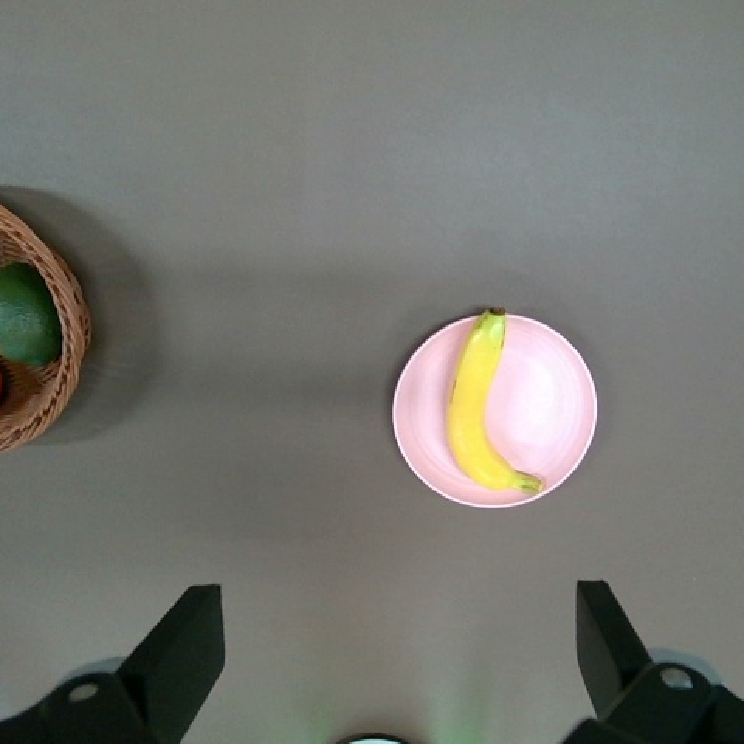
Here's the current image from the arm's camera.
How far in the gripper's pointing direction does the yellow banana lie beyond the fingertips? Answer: roughly 40.2 centimetres
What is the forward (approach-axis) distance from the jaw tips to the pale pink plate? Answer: roughly 42.7 centimetres
